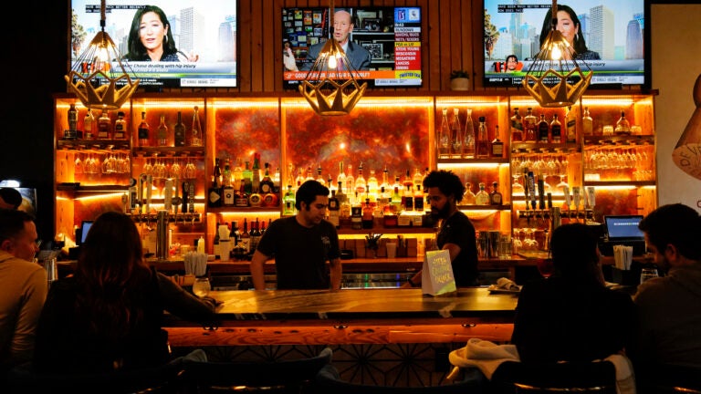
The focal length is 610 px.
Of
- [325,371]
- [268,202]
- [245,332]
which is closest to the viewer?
[325,371]

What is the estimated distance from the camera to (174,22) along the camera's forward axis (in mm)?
5633

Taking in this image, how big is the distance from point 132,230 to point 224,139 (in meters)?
3.94

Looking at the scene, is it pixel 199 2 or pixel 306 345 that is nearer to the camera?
pixel 306 345

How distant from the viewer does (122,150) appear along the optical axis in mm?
5586

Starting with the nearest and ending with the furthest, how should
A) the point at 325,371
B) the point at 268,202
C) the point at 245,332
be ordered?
the point at 325,371
the point at 245,332
the point at 268,202

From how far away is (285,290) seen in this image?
10.7 ft

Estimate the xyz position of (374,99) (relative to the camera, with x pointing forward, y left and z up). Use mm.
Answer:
(5668, -226, 909)

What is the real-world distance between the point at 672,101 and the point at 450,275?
169 inches

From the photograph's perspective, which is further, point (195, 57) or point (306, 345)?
point (195, 57)

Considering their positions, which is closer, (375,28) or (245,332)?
(245,332)

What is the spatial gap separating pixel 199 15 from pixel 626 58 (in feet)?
13.2

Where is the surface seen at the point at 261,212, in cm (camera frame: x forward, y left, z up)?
(567, 83, -15)

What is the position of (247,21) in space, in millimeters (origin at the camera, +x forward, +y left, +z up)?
(5914, 1002, 1715)

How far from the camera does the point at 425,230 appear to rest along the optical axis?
5.36 m

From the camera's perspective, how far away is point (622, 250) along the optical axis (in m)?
3.21

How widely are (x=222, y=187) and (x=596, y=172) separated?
3.59 metres

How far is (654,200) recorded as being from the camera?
18.5 feet

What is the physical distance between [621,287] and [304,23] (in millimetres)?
3905

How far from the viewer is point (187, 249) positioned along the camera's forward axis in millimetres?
5531

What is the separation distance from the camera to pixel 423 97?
18.2ft

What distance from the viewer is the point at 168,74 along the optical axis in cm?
562

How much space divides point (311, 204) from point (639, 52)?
3.83 metres
